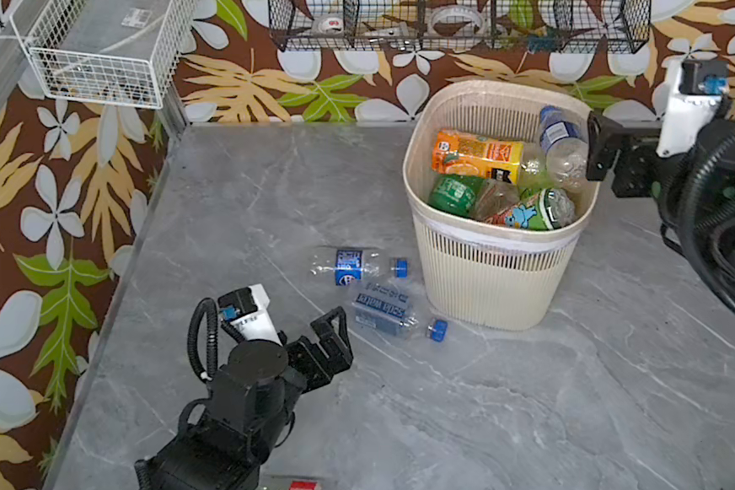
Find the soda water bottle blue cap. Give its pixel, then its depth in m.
(384, 308), 0.920 m
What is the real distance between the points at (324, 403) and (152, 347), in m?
0.285
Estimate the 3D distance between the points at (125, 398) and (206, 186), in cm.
39.2
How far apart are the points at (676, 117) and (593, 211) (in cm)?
19.3
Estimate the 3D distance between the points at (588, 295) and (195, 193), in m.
0.716
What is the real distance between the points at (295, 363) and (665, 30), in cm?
83.0
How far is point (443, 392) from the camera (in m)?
0.897
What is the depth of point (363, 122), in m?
1.266
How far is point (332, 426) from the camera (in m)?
0.875
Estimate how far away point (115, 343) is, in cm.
94.8
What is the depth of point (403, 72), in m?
1.173
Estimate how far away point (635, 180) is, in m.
0.602
